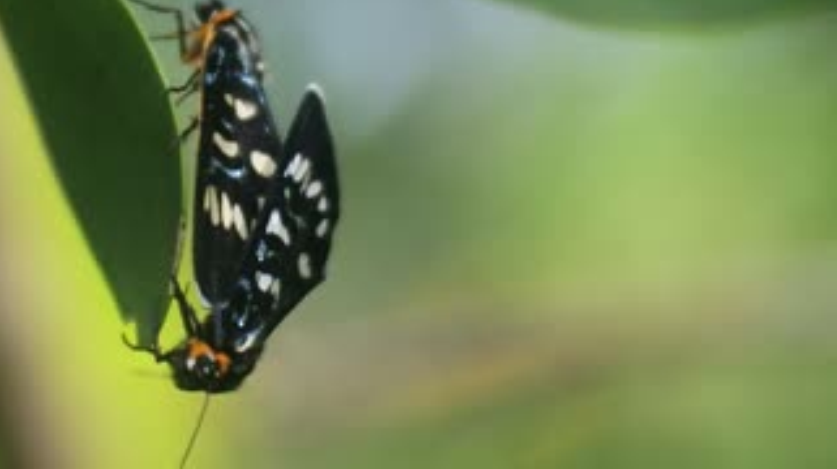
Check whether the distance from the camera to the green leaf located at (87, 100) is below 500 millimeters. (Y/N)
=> Y.
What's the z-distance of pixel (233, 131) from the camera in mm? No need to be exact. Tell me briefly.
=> The camera sees pixel (233, 131) at a depth of 265 millimeters.
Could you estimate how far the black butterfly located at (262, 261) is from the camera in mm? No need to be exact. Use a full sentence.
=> The black butterfly located at (262, 261) has a depth from the camera of 268 millimeters.
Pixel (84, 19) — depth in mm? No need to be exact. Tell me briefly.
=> Pixel (84, 19) has a depth from the camera of 208 millimeters.
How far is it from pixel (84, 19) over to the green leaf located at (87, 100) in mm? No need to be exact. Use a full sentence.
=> The estimated distance from the green leaf located at (87, 100) to pixel (84, 19) is 6 millimeters.
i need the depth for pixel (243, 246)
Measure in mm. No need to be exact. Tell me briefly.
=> In camera coordinates, pixel (243, 246) has a depth of 265 millimeters.
